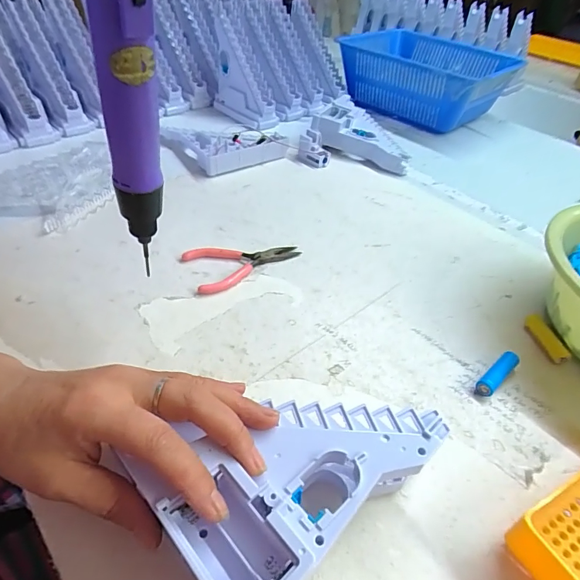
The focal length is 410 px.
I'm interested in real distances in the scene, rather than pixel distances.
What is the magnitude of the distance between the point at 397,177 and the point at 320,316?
318 millimetres

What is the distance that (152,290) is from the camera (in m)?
0.388

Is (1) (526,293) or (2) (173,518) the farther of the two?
(1) (526,293)

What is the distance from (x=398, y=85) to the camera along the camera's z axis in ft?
2.379

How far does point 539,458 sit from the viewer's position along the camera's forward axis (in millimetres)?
294

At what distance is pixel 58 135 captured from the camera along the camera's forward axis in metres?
0.592

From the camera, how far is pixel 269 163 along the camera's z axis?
59.7 cm

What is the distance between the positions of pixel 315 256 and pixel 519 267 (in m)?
0.227

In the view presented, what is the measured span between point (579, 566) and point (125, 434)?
0.861ft

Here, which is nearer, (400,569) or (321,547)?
(321,547)

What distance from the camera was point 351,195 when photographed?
21.56 inches

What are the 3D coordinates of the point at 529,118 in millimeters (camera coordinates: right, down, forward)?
(590, -424, 1017)

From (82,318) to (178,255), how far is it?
0.112 m

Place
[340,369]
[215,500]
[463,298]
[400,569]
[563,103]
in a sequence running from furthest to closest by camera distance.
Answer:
1. [563,103]
2. [463,298]
3. [340,369]
4. [400,569]
5. [215,500]

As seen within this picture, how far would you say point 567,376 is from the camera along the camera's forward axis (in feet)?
1.167

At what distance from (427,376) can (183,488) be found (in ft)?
0.727

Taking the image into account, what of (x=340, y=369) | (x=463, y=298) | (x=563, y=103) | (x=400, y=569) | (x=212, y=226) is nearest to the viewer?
(x=400, y=569)

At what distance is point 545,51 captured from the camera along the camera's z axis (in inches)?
51.26

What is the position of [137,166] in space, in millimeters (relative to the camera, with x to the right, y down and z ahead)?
(-102, -83, 276)

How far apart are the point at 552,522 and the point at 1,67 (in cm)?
76.8

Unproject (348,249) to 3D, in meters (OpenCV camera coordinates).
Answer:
(0.066, -0.045, 0.461)

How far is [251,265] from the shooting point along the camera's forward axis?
0.423 meters

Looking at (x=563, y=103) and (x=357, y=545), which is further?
(x=563, y=103)
